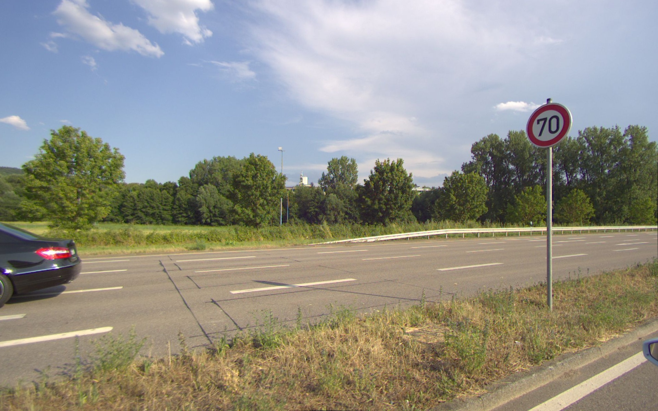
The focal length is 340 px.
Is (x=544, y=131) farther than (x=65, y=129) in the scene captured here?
No

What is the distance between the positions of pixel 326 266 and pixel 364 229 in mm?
17697

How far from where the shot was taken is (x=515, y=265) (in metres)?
9.84

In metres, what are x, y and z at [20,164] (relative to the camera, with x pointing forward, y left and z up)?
(23.92, 22.03, 2.95)

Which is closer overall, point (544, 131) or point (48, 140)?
point (544, 131)

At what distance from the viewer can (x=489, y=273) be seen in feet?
27.4

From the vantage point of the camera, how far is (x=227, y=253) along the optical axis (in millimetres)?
14412

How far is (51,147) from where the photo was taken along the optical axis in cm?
2614

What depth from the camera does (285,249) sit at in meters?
16.3

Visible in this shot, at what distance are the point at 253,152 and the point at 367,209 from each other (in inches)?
566

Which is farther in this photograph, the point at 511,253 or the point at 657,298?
the point at 511,253

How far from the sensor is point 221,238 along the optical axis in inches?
856

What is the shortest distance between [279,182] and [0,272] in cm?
2842

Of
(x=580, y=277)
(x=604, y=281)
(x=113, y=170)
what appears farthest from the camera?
(x=113, y=170)

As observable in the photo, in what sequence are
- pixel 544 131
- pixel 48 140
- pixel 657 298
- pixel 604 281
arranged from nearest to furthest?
pixel 544 131, pixel 657 298, pixel 604 281, pixel 48 140

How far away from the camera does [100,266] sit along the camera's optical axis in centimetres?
1047

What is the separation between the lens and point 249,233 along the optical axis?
2287cm

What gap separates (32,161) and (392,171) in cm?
3276

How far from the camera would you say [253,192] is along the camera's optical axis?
103ft

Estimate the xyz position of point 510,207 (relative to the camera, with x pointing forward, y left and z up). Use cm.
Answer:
(5611, -2980, 14)

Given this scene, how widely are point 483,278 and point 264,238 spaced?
16370 millimetres

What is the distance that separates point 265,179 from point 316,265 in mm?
22843

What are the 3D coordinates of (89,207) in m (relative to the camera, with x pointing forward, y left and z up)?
(26.27, 18.86, 0.07)
